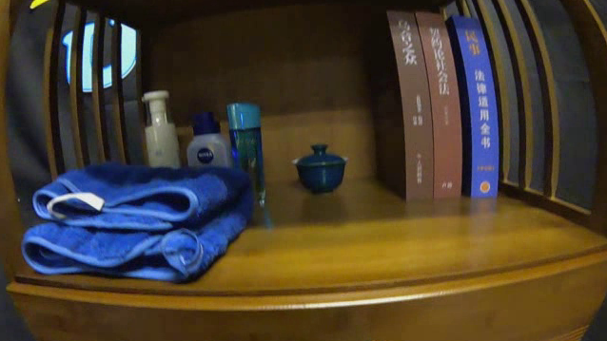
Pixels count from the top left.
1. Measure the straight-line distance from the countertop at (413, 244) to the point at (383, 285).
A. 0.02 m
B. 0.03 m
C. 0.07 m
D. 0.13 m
C. 0.07 m
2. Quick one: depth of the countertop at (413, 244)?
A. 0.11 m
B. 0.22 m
B. 0.22 m
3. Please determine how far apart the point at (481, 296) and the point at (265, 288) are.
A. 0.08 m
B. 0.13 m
B. 0.13 m
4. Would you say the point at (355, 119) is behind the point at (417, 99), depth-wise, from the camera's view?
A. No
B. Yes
B. Yes
